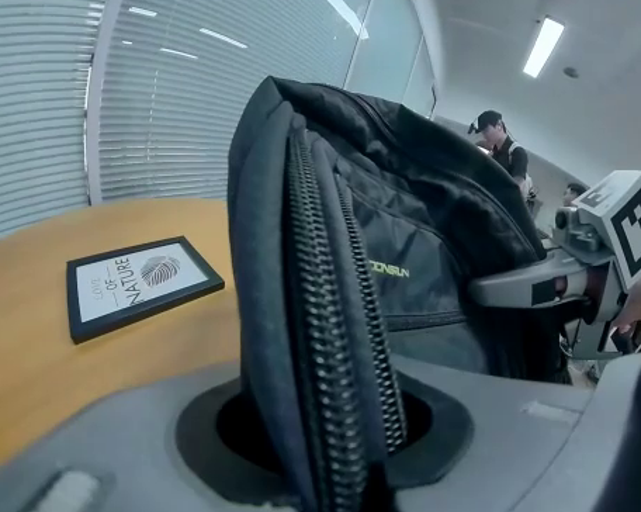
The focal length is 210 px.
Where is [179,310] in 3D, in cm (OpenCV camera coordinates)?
(-17.3, 6.8, 22.9)

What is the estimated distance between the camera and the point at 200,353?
0.193m

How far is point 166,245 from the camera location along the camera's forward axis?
0.312 m

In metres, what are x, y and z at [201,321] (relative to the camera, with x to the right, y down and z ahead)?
(-0.141, 0.079, 0.228)

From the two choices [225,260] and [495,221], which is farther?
[225,260]

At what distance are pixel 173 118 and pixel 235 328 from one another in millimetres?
644

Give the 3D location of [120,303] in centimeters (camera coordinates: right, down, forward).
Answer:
(-23.5, 5.8, 19.0)

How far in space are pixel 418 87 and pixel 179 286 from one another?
285.9 cm

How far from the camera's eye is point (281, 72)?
26.74 inches

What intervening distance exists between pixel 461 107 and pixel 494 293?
381.8 cm

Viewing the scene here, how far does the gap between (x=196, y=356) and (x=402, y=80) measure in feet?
7.652

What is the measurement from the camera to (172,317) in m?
0.217

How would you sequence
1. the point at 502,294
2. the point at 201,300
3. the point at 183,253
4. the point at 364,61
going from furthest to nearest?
the point at 364,61, the point at 183,253, the point at 201,300, the point at 502,294

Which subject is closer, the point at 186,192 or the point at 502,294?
the point at 502,294

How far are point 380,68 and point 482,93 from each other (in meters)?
2.438

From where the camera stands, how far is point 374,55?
41.21 inches

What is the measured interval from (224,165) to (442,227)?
78.9 cm

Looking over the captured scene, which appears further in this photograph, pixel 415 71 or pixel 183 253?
pixel 415 71

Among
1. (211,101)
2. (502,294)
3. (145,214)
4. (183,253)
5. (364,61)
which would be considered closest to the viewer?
(502,294)

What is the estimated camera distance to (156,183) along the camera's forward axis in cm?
54.2

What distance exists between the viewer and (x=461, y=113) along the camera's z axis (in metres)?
2.512

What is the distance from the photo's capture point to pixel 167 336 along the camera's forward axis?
194mm

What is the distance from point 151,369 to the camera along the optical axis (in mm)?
157
